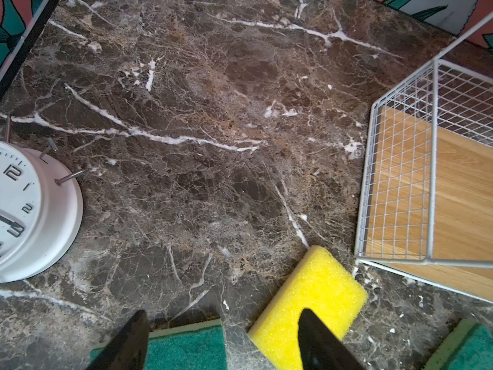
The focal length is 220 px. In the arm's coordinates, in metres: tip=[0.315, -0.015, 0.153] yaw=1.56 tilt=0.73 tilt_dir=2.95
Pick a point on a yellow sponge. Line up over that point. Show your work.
Yellow sponge: at (319, 288)
Going straight down, the gripper lands at: (197, 282)
Error right in the picture: about 0.123 m
Error up in the picture: about -0.006 m
Picture right, in the arm's axes = (cos(yaw), sin(yaw)) = (cos(1.56), sin(1.56)) = (0.011, 1.000)
Picture up, in the arm's axes = (-sin(yaw), cos(yaw)) = (-1.000, 0.011)
Move = error right * picture right + error up * picture up = 0.123 * (0.011, 1.000) + (-0.006) * (-1.000, 0.011) = (0.007, 0.123) m
New position = tip + move = (0.315, -0.015) + (0.007, 0.123) = (0.322, 0.108) m
Length of the move = sqrt(0.007^2 + 0.123^2) = 0.123 m
Lined up before the move (within 0.02 m)? 0.123 >= 0.02, so no
